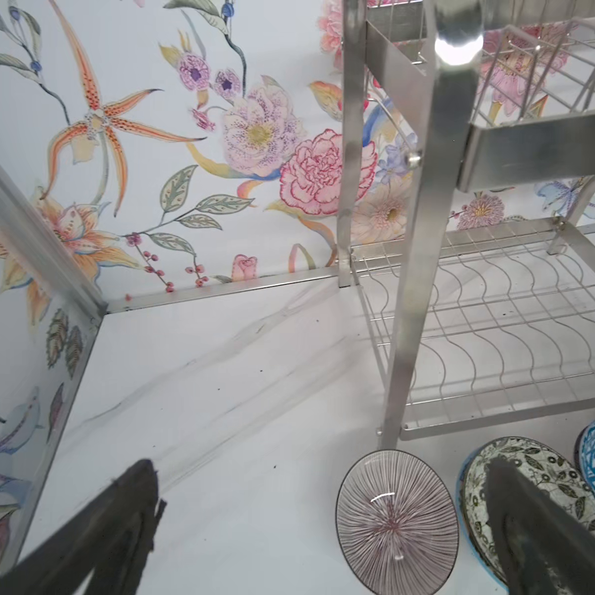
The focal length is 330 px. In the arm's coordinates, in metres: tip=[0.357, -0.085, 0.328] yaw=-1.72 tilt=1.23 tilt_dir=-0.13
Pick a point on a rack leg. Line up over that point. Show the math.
Rack leg: pixel (424, 244)
Spot straight below the gripper: (343, 590)
Error right in the image ≈ 0.059 m
Error up in the image ≈ 0.117 m
Image right, in the arm's axes = (cos(yaw), sin(yaw)) = (cos(-1.72), sin(-1.72)) = (-0.149, -0.989)
Image up, in the arm's axes = (-sin(yaw), cos(yaw)) = (0.989, -0.149)
Move = error right × image right + error up × image up = 0.059 × (-0.149, -0.989) + 0.117 × (0.989, -0.149) = (0.107, -0.076) m
Goal = tip + move = (0.357, -0.085) + (0.107, -0.076) = (0.464, -0.161) m
Length of the move = √(0.107² + (-0.076)²) = 0.131 m
Lined up already (within 0.02 m)? 0.131 ≥ 0.02, so no
